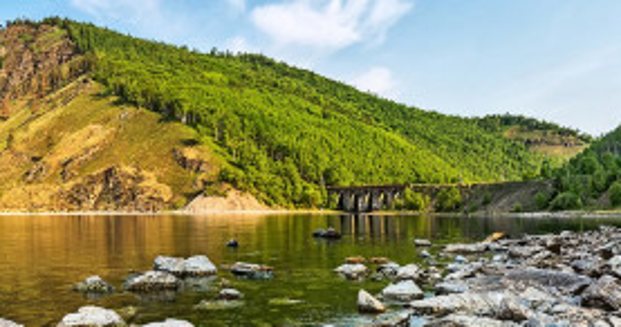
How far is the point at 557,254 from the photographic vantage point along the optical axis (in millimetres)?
45945

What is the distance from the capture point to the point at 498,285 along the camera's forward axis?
106 feet

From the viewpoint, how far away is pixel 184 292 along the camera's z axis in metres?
34.2

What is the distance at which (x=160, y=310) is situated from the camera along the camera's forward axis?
28659 millimetres

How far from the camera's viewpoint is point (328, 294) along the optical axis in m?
33.3

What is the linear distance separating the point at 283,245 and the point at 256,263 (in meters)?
18.8

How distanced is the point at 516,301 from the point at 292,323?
8770mm

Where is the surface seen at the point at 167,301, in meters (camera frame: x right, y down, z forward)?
(-7.22, 6.88, 31.19)

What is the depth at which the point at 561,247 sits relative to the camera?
5035cm

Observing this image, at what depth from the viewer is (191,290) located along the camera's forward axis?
115 feet

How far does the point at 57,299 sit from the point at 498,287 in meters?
21.7

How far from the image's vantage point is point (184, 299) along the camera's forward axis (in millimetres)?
31871

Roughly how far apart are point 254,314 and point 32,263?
28855mm

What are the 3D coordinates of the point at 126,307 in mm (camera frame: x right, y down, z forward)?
(-8389, 6564, 28252)

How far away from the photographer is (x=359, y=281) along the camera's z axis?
38861mm

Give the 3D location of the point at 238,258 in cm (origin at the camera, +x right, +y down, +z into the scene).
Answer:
(-626, 816, 5391)
